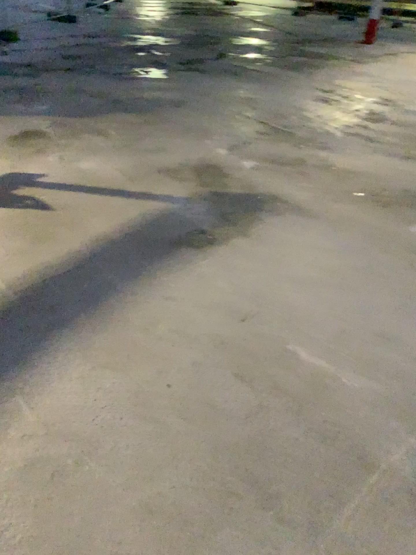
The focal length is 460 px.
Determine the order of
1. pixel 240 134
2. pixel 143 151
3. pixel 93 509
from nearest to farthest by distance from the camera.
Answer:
pixel 93 509
pixel 143 151
pixel 240 134

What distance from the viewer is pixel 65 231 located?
2656 mm

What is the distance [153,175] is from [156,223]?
0.75 meters

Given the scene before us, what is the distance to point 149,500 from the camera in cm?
138

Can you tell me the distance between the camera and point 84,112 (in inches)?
185

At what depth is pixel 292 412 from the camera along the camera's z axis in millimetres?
1674

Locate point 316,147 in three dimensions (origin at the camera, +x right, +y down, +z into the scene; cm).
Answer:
(101, -115, 424)

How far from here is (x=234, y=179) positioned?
11.4ft

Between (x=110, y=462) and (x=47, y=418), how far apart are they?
0.29m

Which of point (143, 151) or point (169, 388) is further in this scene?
point (143, 151)

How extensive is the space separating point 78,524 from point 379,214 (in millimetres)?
2650

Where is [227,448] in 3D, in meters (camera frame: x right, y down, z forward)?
(0.07, 0.59, 1.54)

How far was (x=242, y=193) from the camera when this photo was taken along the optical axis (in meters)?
3.30

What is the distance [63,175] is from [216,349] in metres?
2.04

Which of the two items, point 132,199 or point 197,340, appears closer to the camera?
point 197,340

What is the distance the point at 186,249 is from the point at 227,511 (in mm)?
1492

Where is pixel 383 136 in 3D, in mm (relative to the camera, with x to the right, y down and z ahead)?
(1768, -1352, 4586)

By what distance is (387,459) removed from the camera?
60.4 inches

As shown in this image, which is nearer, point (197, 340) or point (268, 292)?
point (197, 340)

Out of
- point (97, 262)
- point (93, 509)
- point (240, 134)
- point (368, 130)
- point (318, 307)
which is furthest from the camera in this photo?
point (368, 130)

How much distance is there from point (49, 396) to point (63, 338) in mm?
310

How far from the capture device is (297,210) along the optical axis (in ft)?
10.2

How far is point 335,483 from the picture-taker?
1.45m
